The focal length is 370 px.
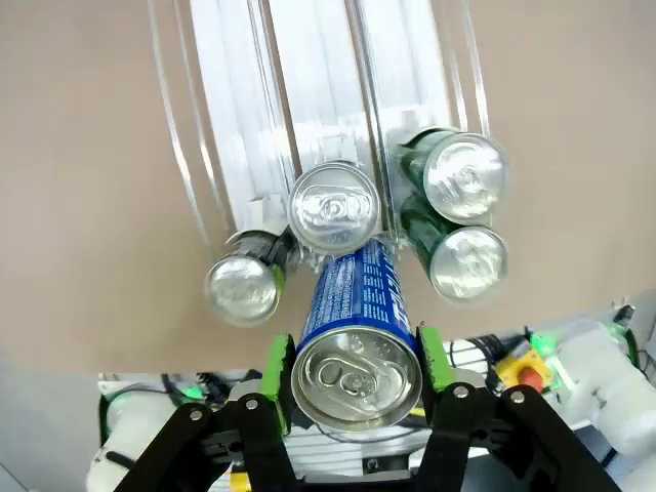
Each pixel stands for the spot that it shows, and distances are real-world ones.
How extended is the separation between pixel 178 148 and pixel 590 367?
25.66 inches

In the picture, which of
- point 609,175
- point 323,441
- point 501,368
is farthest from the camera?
point 323,441

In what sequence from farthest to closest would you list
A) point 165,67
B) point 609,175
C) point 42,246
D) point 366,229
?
point 42,246, point 609,175, point 165,67, point 366,229

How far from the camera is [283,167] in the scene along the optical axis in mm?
331

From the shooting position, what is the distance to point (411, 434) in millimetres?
636

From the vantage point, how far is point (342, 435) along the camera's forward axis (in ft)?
2.10

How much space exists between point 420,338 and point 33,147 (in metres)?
0.46

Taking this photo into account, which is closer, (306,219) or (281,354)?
(281,354)

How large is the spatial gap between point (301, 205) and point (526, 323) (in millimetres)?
329

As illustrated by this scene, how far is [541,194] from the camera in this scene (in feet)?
1.10

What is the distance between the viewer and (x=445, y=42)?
0.29 metres

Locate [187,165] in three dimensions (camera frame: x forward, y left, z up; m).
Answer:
(0.338, 0.136, 0.083)

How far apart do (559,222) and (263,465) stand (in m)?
0.38

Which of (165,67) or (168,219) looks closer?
(165,67)

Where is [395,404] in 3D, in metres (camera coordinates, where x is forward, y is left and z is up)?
(0.128, -0.025, -0.057)

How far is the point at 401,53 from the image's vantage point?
29.1 centimetres

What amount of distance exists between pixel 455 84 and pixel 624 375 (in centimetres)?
49.3

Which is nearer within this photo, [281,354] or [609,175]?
[281,354]

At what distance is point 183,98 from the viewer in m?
0.31

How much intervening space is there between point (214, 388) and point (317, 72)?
52.8 cm

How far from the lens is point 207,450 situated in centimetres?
9.6

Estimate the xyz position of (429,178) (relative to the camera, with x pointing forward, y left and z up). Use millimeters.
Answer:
(194, -56, 39)

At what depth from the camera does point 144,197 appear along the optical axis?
1.151ft
